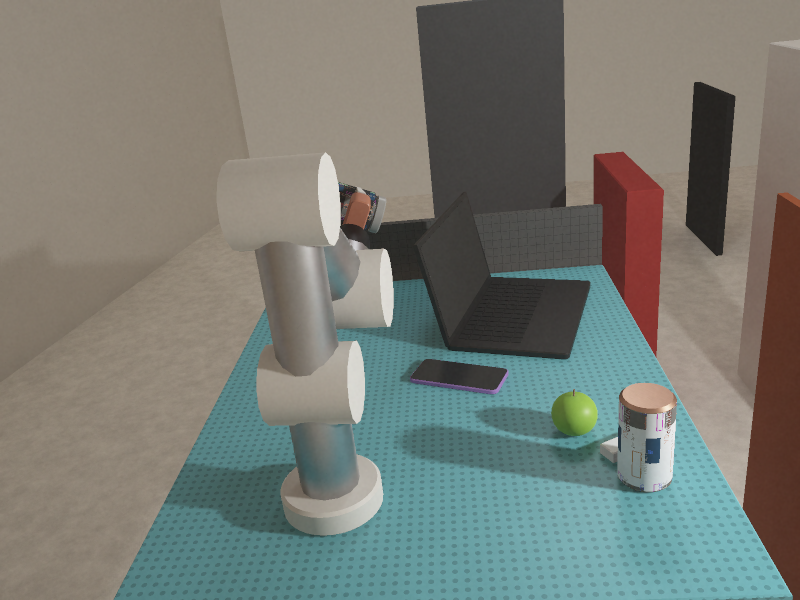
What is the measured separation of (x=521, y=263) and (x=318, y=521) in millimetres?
923

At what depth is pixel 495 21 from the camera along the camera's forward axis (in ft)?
8.425

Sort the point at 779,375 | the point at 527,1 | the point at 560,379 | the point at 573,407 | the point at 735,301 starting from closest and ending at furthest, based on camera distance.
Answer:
the point at 573,407
the point at 560,379
the point at 779,375
the point at 527,1
the point at 735,301

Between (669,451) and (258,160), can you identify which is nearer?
(258,160)

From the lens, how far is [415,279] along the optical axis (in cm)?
159.6

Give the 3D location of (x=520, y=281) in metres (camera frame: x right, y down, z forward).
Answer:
(0.250, -0.038, 1.494)

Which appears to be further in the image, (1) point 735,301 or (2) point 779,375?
(1) point 735,301

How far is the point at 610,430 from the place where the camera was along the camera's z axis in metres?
1.012

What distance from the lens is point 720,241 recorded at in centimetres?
390.9

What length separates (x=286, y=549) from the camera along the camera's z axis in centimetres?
86.2

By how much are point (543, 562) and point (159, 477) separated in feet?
6.955

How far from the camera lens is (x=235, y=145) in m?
5.790

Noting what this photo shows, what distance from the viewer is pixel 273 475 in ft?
3.274

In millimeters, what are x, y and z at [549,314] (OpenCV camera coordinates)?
(278, 27, 1339)

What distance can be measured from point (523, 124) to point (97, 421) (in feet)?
6.947

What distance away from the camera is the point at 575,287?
1.438 metres

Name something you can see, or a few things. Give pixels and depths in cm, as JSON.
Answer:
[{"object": "can", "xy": [646, 436], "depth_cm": 85.0}, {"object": "laptop", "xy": [493, 301], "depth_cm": 141.5}]

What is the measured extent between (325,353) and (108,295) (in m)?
3.795
